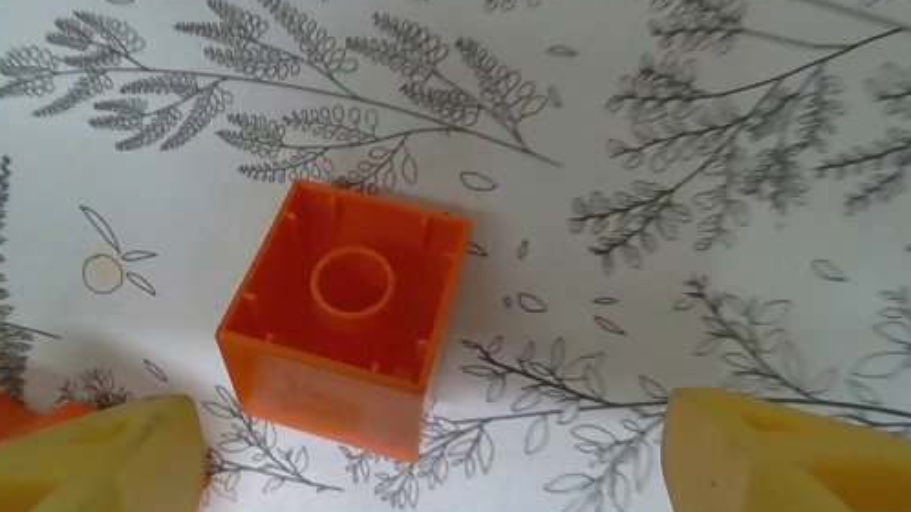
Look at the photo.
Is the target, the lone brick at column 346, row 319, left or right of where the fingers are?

Left

